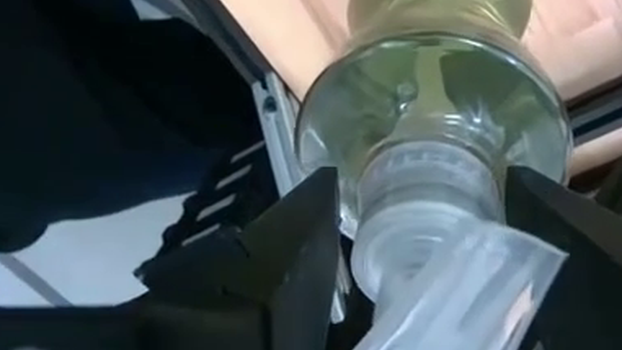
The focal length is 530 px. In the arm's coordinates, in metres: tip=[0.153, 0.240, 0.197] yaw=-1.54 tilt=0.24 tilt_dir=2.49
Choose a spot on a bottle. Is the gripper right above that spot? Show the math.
Bottle: pixel (431, 110)
Where the gripper would land: (438, 197)
Offset right in the image ≈ -0.003 m
Offset up in the image ≈ 0.008 m
Image right, in the arm's axes = (cos(yaw), sin(yaw)) = (cos(-1.54), sin(-1.54)) = (0.031, -1.000)
Image up, in the arm's axes = (-sin(yaw), cos(yaw)) = (1.000, 0.031)
Move = offset right × image right + offset up × image up = -0.003 × (0.031, -1.000) + 0.008 × (1.000, 0.031) = (0.008, 0.003) m
New position = tip + move = (0.153, 0.240) + (0.008, 0.003) = (0.161, 0.243) m
Length of the move = √(0.008² + 0.003²) = 0.009 m
Lined up (within 0.02 m)? 0.009 < 0.02, so yes
